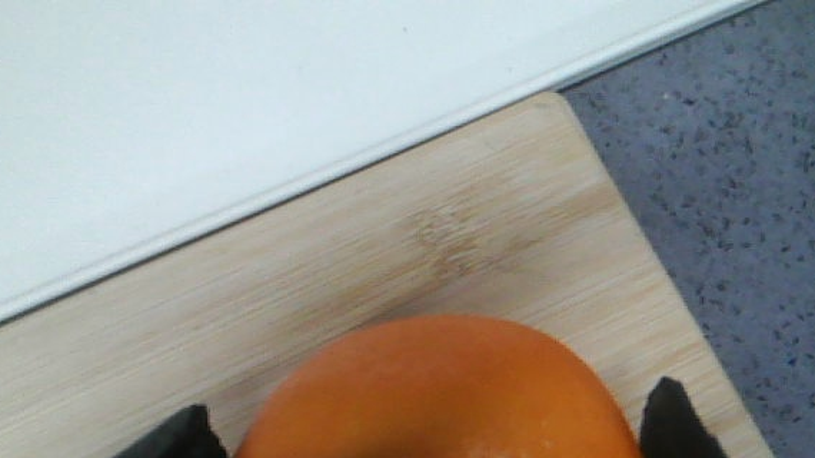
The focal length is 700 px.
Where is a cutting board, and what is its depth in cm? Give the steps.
Position in the image: (499, 218)
Endpoints: (31, 313), (678, 297)
Size in pixels = √((678 - 31)² + (313 - 297)²) = 647 px
True size ≈ 14.6 cm
Depth = focal length × true size / size in pixels = 700 × 14.6 / 647 = 15.8 cm
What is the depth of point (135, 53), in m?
0.187
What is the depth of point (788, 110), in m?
0.192
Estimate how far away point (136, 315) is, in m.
0.158
